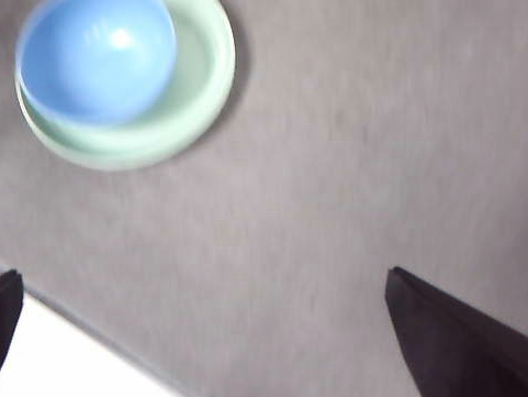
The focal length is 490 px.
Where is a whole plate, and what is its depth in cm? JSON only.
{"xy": [189, 107], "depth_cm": 44.0}
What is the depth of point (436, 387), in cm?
10.1
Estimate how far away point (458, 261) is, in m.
0.375
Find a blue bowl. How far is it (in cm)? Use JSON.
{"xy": [97, 46], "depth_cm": 45.9}
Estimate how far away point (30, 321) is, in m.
0.403
